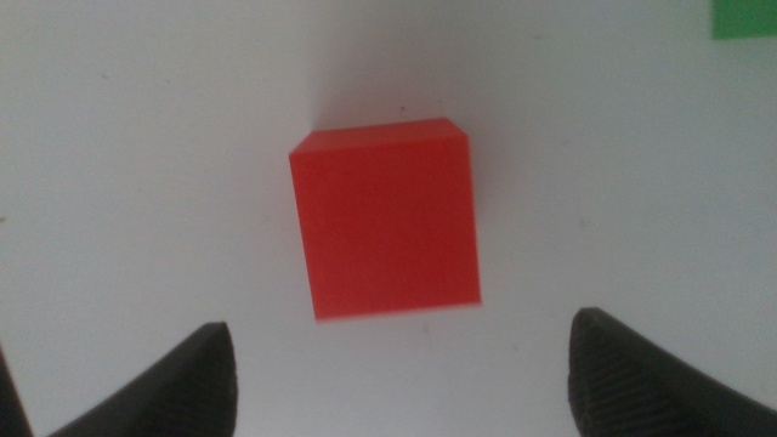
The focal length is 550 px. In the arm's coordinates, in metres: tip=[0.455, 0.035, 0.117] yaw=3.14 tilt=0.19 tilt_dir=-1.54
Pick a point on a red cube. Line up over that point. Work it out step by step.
Red cube: at (387, 219)
Going straight down, the gripper lands at: (408, 304)
Gap right in the picture ≈ -0.004 m
Gap up in the picture ≈ 0.024 m
Picture right, in the arm's axes = (cos(yaw), sin(yaw)) = (cos(3.14), sin(3.14)) = (-1.000, 0.002)
Picture up, in the arm's axes = (-sin(yaw), cos(yaw)) = (-0.002, -1.000)
Move = gap right × picture right + gap up × picture up = -0.004 × (-1.000, 0.002) + 0.024 × (-0.002, -1.000) = (0.004, -0.024) m
Goal = tip + move = (0.455, 0.035) + (0.004, -0.024) = (0.459, 0.011) m
Distance to move = √(0.004² + (-0.024)²) = 0.024 m
Already lined up (within 0.02 m)? 0.024 ≥ 0.02, so no
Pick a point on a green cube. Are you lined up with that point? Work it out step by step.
Green cube: at (742, 18)
Going straight down, the gripper lands at: (408, 304)
Gap right in the picture ≈ 0.114 m
Gap up in the picture ≈ 0.076 m
Picture right, in the arm's axes = (cos(yaw), sin(yaw)) = (cos(3.14), sin(3.14)) = (-1.000, 0.002)
Picture up, in the arm's axes = (-sin(yaw), cos(yaw)) = (-0.002, -1.000)
Move = gap right × picture right + gap up × picture up = 0.114 × (-1.000, 0.002) + 0.076 × (-0.002, -1.000) = (-0.114, -0.076) m
Goal = tip + move = (0.455, 0.035) + (-0.114, -0.076) = (0.341, -0.041) m
Distance to move = √((-0.114)² + (-0.076)²) = 0.137 m
Lined up (within 0.02 m)? 0.137 ≥ 0.02, so no
